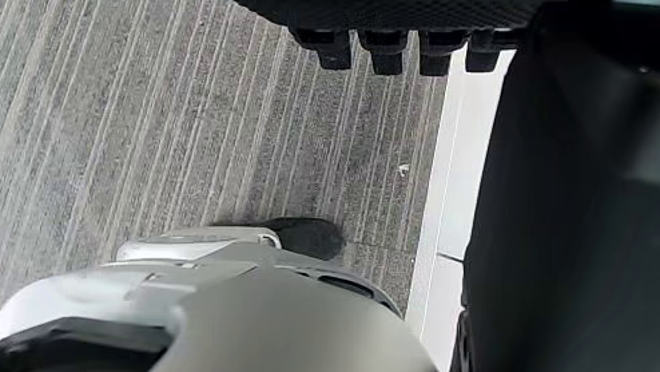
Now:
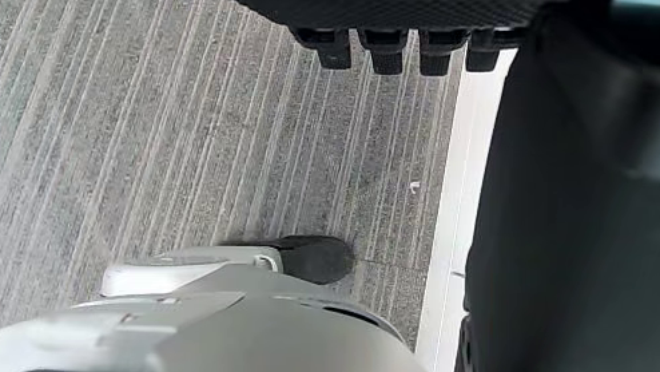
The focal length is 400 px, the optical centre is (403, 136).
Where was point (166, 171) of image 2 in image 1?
[155, 154]
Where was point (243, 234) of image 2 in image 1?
[233, 216]
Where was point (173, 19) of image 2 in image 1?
[160, 1]
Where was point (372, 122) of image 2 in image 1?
[361, 105]
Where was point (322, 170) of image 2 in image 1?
[311, 153]
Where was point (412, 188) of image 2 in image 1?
[401, 170]
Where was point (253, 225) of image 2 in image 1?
[242, 207]
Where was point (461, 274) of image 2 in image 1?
[448, 258]
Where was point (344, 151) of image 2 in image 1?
[332, 134]
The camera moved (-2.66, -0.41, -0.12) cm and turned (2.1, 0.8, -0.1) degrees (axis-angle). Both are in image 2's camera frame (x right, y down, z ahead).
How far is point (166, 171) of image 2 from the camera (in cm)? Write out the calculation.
In image 1: (155, 154)
Lens distortion: small
Without the rotation = (155, 154) rotated by (-2.1, -0.8, 0.1) degrees = (147, 169)
Disparity in x = 147 − 166 = -19 px
Pixels from centre = 147 − 403 = -256 px
Depth = (focal length × move right − pixels from centre × move ahead) ÷ disparity = (400 × (-2.66) − (-256) × (-0.12)) ÷ (-19) = (-1064 − 30.72) ÷ (-19) = -1094.72 ÷ (-19) = 57.6 cm
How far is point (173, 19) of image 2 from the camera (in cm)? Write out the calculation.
In image 1: (160, 1)
Lens distortion: small
Without the rotation = (160, 1) rotated by (-2.1, -0.8, 0.1) degrees = (155, 16)
Disparity in x = 155 − 173 = -18 px
Pixels from centre = 155 − 403 = -248 px
Depth = (focal length × move right − pixels from centre × move ahead) ÷ disparity = (400 × (-2.66) − (-248) × (-0.12)) ÷ (-18) = (-1064 − 29.76) ÷ (-18) = -1093.76 ÷ (-18) = 60.8 cm
